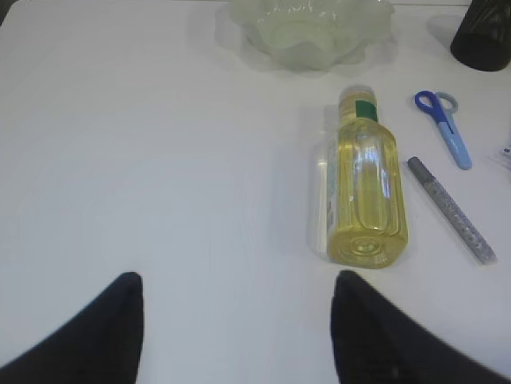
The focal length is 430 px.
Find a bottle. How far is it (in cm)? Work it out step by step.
Pixel: (361, 188)
Edges: (328, 177), (400, 177)
Apparent size = 400 - 328 = 72 px
Actual size ~ 6.3 cm
Depth = focal length * actual size / apparent size = 430 * 6.3 / 72 = 37.6 cm
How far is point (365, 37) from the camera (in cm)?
57.8
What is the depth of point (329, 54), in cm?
53.7
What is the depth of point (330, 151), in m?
0.43
